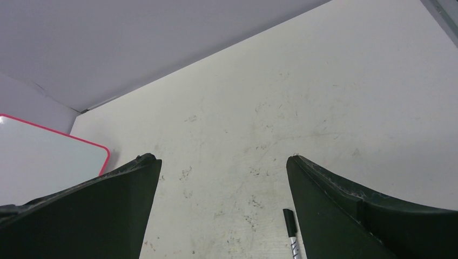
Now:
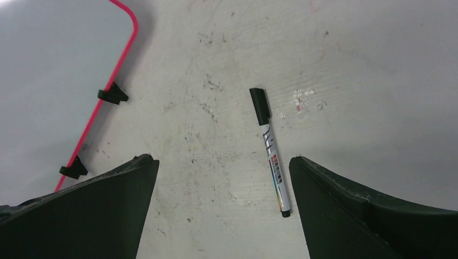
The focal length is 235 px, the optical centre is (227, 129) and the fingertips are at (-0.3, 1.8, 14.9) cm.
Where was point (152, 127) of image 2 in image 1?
[201, 228]
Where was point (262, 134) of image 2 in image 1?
[290, 244]
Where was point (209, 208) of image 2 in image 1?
out of view
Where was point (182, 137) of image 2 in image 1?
[225, 240]
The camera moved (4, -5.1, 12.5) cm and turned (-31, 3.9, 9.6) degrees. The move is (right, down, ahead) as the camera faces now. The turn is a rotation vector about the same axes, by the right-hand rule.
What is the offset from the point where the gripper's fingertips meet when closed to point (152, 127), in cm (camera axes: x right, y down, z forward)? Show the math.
Same point in image 1: (201, 228)
Lens distortion: small
With the camera's turn undone = (201, 228) rotated by (31, -3.9, -9.6) degrees = (192, 100)
Shift in x = 192 - 152 = 40 px
Pixels from centre = 192 - 227 = -35 px
Depth = (focal length * move right - pixels from centre * move ahead) / shift = (235 * 4 - (-35) * 12.5) / 40 = (940 - (-437.5)) / 40 = 1377.5 / 40 = 34.4 cm
Right of the camera = (x - centre x) * depth / focal length = (152 - 227) * 34.4 / 235 = -11.0 cm
Down from the camera = (y - centre y) * depth / focal length = (127 - 129) * 34.4 / 235 = -0.3 cm
From the fingertips = (right, down, depth) - fingertips = (-11.0, -0.3, 34.4) - (-0.3, 1.8, 14.9) = (-10.7, -2.1, 19.5) cm
Between the fingers? no
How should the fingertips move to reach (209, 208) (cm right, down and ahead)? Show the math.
Same point in image 1: out of view, so can't triangulate
Depth by eye ≈ 29.9 cm
Right of the camera = (x - centre x) * depth / focal length = (209 - 227) * 29.9 / 235 = -2.3 cm
Down from the camera = (y - centre y) * depth / focal length = (208 - 129) * 29.9 / 235 = 10.1 cm
From the fingertips = (right, down, depth) - fingertips = (-2.3, 10.1, 29.9) - (-0.3, 1.8, 14.9) = (-2.0, 8.3, 15.0) cm
Between the fingers? no
